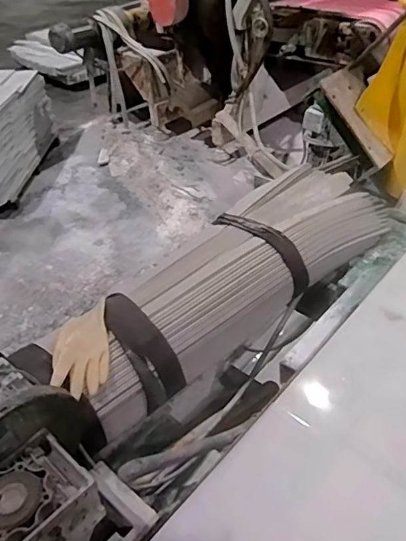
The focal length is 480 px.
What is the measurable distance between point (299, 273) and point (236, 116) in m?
1.90

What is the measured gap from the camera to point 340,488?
0.63m

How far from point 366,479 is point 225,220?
2.406ft

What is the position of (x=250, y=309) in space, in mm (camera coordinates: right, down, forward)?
(104, 84, 1051)

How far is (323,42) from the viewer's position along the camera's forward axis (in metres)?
2.56

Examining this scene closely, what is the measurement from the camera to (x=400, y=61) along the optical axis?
1.26 meters

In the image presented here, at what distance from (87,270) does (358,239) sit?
1.38 metres

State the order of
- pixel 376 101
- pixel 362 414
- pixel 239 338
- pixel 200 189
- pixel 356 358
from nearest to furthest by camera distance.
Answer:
pixel 362 414 → pixel 356 358 → pixel 239 338 → pixel 376 101 → pixel 200 189

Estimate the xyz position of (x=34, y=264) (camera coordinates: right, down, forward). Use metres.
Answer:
(-0.786, -0.029, 2.257)

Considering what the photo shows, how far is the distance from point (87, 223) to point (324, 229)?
166.7cm

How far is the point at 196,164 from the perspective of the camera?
2.93 meters

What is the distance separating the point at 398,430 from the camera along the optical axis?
680mm

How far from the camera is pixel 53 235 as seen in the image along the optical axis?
2.46 meters

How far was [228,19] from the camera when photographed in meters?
2.63

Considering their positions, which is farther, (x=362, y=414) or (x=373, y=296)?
(x=373, y=296)

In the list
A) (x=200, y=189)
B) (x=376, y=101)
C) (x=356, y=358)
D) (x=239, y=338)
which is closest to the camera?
(x=356, y=358)

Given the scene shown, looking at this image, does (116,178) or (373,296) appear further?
(116,178)

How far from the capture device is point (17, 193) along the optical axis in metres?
2.66

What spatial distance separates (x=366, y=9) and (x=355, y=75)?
1.41m

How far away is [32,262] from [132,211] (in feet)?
1.90

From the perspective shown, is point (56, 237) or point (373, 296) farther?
point (56, 237)

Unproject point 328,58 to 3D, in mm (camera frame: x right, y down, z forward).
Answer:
(698, -1178, 2605)

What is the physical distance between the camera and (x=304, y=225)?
1.16 meters
